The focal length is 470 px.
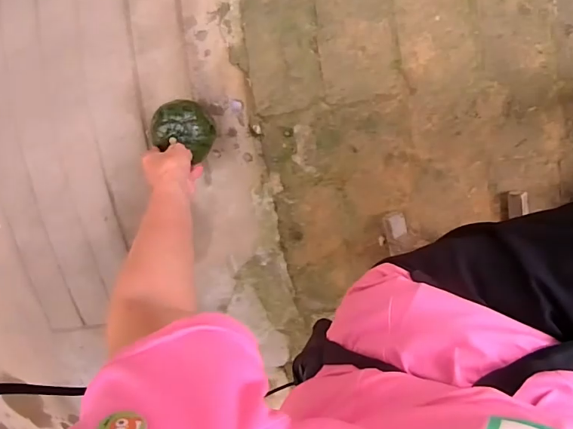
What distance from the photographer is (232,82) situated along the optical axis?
2.343 feet

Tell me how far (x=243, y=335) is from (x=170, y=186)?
280 millimetres

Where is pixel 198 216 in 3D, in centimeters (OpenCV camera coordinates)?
(-15.3, 0.4, 79.7)

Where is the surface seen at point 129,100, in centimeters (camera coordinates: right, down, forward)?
(-27.3, -18.1, 73.6)

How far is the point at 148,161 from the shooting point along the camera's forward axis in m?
0.57

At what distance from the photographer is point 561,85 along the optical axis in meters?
0.58

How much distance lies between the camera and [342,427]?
8.72 inches

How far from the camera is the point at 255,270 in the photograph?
81.8 centimetres

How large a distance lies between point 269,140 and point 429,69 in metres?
0.27

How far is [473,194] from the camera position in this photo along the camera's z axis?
0.68 m

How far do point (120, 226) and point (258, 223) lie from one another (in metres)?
0.27

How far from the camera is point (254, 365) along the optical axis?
0.845 feet

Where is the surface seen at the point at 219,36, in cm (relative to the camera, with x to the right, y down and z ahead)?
(-11.8, -27.3, 69.1)

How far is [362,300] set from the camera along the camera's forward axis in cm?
40.5

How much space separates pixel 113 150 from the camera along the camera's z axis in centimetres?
76.4

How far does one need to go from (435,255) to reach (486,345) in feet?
0.32

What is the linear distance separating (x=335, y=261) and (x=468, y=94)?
35.0cm
